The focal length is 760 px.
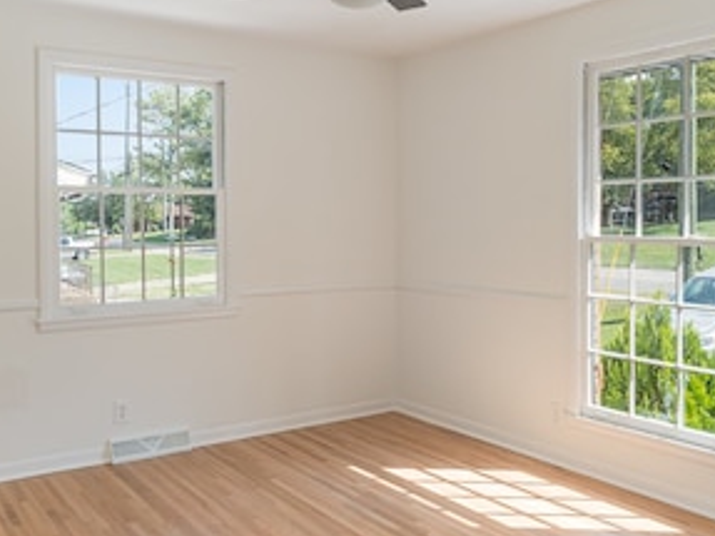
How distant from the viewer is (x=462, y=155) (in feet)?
16.8

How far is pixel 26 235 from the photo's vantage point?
14.0 ft

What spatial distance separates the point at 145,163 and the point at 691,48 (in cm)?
318

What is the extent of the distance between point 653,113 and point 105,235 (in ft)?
10.5

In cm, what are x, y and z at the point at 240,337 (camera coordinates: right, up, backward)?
(-79, -46, -509)

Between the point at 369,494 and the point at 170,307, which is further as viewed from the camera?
the point at 170,307

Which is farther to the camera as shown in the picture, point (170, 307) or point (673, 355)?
point (170, 307)

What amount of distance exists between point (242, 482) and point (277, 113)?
243 centimetres

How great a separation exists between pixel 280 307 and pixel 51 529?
2.13m

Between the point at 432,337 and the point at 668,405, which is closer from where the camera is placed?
the point at 668,405

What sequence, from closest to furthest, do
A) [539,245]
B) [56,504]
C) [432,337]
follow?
[56,504]
[539,245]
[432,337]

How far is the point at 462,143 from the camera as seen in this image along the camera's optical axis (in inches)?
202

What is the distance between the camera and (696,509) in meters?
3.80

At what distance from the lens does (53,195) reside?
14.2ft

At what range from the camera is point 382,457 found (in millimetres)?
4677

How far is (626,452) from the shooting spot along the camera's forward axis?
4136mm

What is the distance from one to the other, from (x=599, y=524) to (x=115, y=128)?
3465 mm

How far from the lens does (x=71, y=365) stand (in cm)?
446

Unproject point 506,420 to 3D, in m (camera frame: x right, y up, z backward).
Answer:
(0.95, -0.96, -4.89)

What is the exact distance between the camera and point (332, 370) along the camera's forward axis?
18.2 feet

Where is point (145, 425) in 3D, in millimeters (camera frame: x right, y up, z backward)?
(-1308, -959, -4718)

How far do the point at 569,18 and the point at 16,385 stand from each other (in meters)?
3.76

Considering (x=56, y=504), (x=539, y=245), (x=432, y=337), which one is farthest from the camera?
(x=432, y=337)
